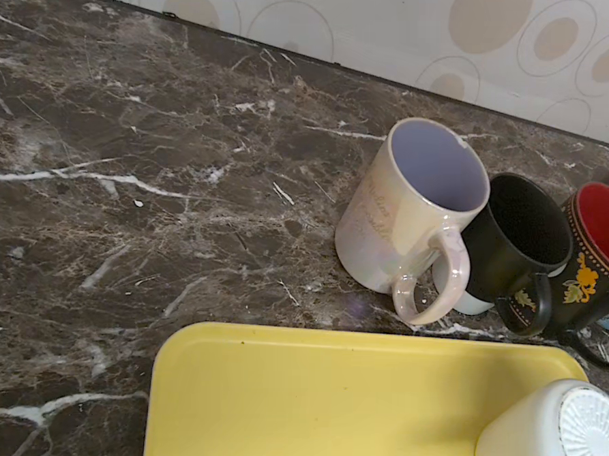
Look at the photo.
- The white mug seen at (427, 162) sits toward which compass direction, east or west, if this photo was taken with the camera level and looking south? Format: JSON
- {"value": "west"}
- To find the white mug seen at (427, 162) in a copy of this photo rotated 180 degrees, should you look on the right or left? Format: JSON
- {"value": "left"}
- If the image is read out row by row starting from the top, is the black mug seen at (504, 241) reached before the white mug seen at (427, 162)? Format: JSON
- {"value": "no"}
